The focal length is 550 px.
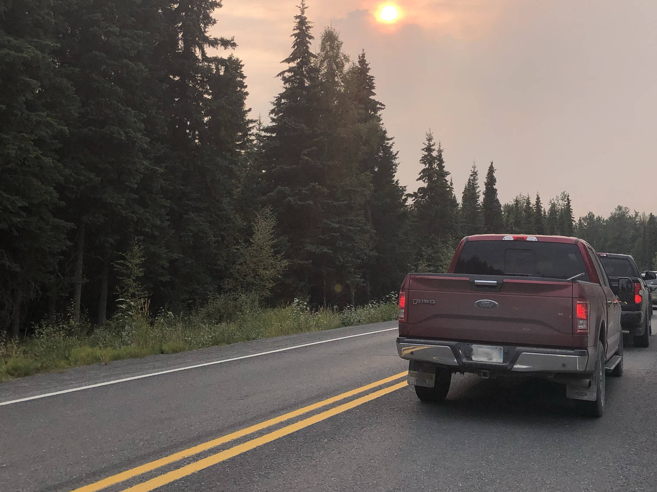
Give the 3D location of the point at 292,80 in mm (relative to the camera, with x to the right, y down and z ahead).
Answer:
(-2254, -10419, 34393)

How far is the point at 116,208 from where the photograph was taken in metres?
22.2

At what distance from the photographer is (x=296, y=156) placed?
116 feet

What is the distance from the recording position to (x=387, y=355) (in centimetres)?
1071

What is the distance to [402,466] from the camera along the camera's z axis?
435 cm

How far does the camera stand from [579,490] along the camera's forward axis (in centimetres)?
394

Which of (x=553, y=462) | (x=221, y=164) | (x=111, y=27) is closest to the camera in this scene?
(x=553, y=462)

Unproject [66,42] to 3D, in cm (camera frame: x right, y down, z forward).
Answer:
(-1058, -823, 2206)

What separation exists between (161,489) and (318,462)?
1.24 meters

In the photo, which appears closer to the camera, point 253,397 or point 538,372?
point 538,372

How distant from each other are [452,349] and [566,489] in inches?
80.2

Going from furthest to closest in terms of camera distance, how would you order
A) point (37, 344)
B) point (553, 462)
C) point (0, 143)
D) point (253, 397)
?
1. point (0, 143)
2. point (37, 344)
3. point (253, 397)
4. point (553, 462)

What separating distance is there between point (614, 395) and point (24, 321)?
26318 millimetres

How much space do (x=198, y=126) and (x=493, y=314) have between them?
24887 millimetres

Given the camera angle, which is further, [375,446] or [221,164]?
[221,164]

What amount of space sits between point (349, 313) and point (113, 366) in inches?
464

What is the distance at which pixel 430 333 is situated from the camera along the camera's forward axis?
6054 mm

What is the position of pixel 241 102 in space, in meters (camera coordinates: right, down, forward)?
(-6.26, -10.31, 39.31)

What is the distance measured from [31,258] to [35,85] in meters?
5.99

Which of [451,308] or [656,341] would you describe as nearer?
[451,308]

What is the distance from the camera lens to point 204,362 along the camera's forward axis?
9.90m

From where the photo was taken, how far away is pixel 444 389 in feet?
21.9

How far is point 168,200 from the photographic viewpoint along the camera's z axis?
26532 millimetres
